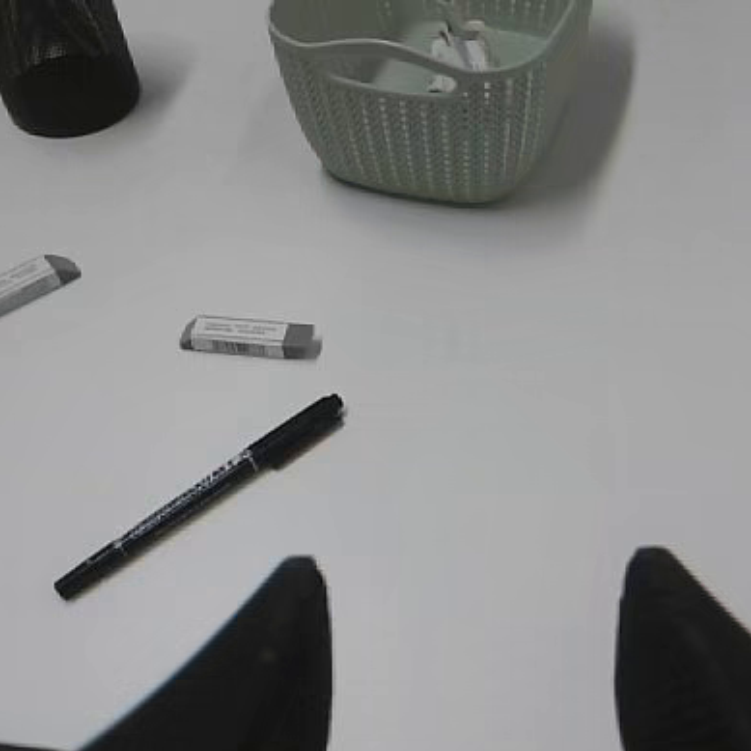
(1) Is the eraser at (x=211, y=333) beyond where the jaws end up after a 6.8 inches advance along their pointing direction?
Solution: yes
(2) Is the black pen at (x=298, y=433) beyond where the jaws end up after a 27 inches advance along their pointing direction?
Solution: no
(3) Is the basket at (x=481, y=145) beyond where the jaws end up after a 7.9 inches advance along their pointing direction?
Solution: yes
(4) pointing at the basket at (x=481, y=145): required horizontal and vertical move
Report lengths in inches.
Solution: 0.3 inches to the right, 0.2 inches up
(5) Need to know: does aligning with the black pen at (x=298, y=433) require a leftward move of the jaws?
Solution: yes
(6) If the gripper were to line up with the eraser at (x=211, y=333), would it shift left or right?
Solution: left
